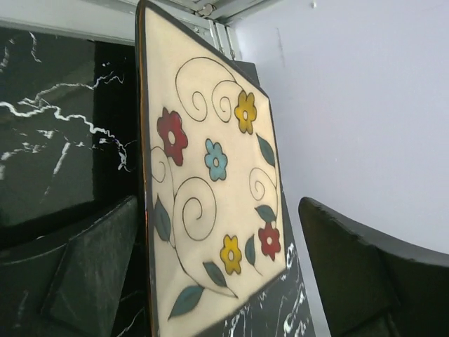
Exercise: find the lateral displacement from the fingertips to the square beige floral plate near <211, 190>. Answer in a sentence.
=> The left/right displacement of the square beige floral plate near <211, 190> relative to the tool tip is 10 millimetres left.
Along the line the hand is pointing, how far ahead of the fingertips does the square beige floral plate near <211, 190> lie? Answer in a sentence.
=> Along the tool axis, the square beige floral plate near <211, 190> sits beyond the tool tip by 48 millimetres.
